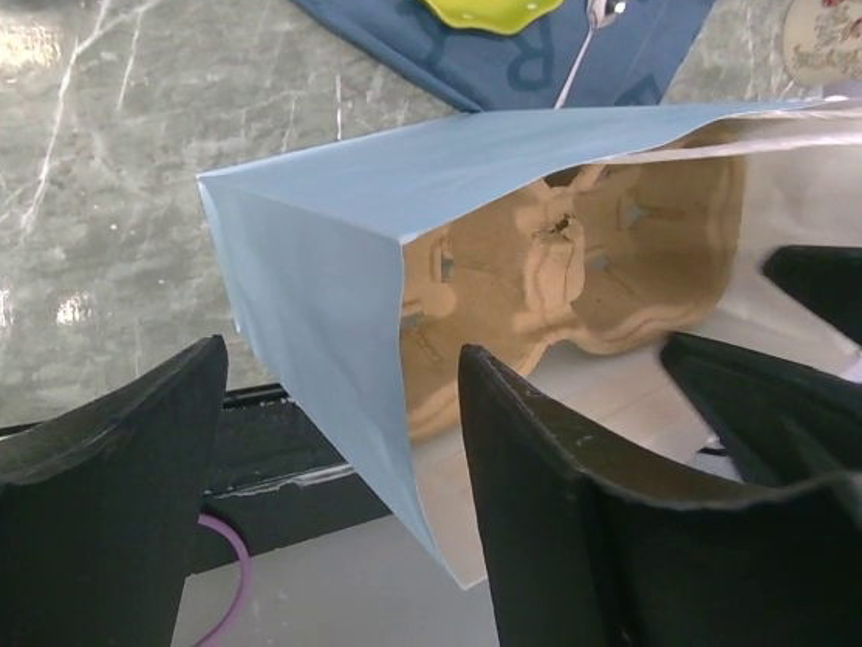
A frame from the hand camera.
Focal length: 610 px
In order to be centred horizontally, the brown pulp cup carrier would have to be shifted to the left.
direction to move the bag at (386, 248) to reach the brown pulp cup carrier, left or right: right
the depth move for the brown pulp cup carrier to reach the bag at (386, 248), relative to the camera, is closer
